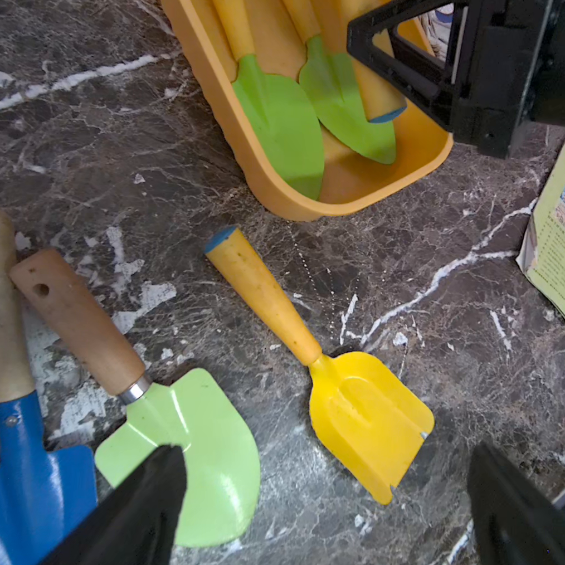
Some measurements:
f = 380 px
**Question:** How far apart are the jaw tips and the blue shovel @ (16, 506)? I need it in centimeters. Round it. Spell it out.
**Answer:** nineteen centimetres

**Question:** How much reach is still needed along the approach axis to get level with the lime shovel @ (276, 104)? I need it in centimeters. Round it. Spell it out.
**Answer:** twenty-four centimetres

**Question:** Would a move to the left bring the gripper in line with the lime shovel @ (276, 104)? Reply YES or NO.
**Answer:** YES

